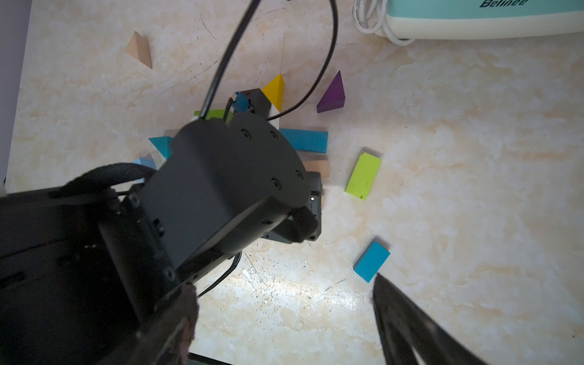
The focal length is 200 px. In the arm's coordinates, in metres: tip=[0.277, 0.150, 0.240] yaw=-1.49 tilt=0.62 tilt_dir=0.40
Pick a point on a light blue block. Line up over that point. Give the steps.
Light blue block: pixel (368, 265)
Where the gripper would land: (318, 231)
Offset right in the picture ≈ 0.069 m
Offset up in the picture ≈ -0.041 m
Picture right, in the arm's axes = (cos(yaw), sin(yaw)) = (cos(-1.49), sin(-1.49)) = (0.081, -0.997)
Picture up, in the arm's axes = (-sin(yaw), cos(yaw)) = (0.997, 0.081)
Move = offset right × picture right + offset up × picture up = 0.069 × (0.081, -0.997) + (-0.041) × (0.997, 0.081) = (-0.035, -0.072) m
Target = tip + move = (0.277, 0.150) + (-0.035, -0.072) = (0.242, 0.078) m
Distance to move = √((-0.035)² + (-0.072)²) = 0.080 m
Lined up already (within 0.02 m)? 0.080 ≥ 0.02, so no
